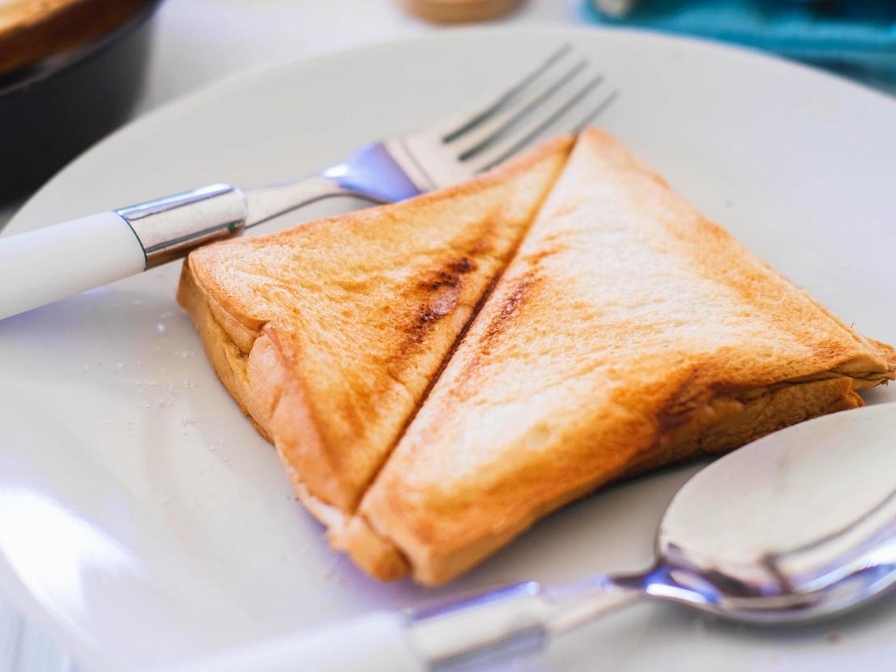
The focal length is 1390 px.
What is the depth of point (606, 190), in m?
0.280
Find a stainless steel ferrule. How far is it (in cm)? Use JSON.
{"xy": [185, 221], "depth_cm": 26.1}
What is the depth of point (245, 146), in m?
0.308
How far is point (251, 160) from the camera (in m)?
0.307
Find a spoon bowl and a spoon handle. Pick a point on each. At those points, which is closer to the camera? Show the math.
Spoon bowl: pixel (819, 512), depth ≈ 21.9 cm
Spoon handle: pixel (513, 618), depth ≈ 19.3 cm
Compare the depths: 19.3 < 21.9
Closer: spoon handle
